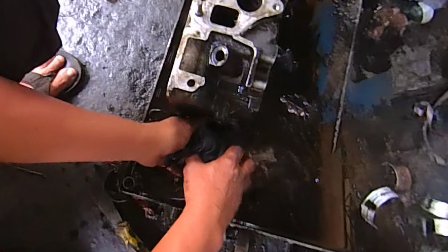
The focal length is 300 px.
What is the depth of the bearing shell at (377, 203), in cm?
54.7
